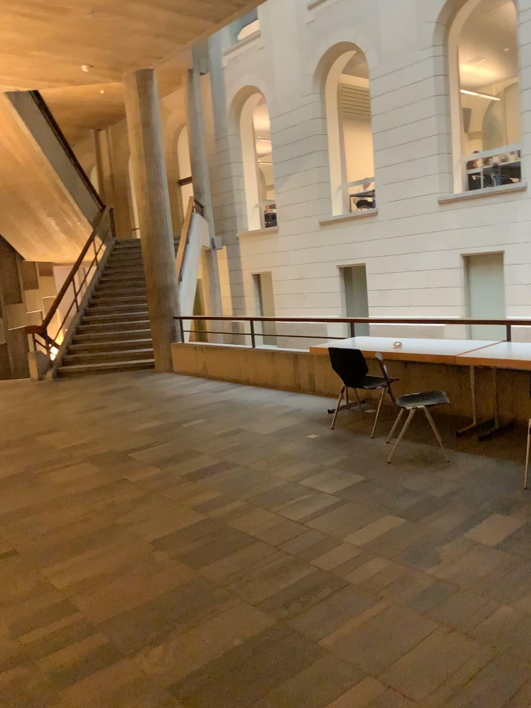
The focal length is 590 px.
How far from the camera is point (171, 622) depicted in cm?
269

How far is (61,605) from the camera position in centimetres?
289

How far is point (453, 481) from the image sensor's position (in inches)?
161

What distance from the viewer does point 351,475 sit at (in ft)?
14.3

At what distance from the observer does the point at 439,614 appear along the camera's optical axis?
8.46 ft

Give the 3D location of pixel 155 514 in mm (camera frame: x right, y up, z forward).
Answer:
(-746, -1086, 3922)

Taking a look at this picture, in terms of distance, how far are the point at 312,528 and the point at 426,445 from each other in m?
1.72

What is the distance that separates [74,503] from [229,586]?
68.0 inches

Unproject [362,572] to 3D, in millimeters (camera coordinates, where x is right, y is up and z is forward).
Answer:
(486, -1119, 2979)

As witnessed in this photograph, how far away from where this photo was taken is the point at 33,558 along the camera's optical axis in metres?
3.42

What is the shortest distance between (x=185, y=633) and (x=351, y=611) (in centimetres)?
75

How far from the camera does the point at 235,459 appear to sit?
4.98 m

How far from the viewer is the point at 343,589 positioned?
284 cm

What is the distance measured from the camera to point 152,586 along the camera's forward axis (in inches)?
119

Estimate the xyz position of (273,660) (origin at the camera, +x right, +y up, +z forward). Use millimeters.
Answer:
(29, -1247, 2369)
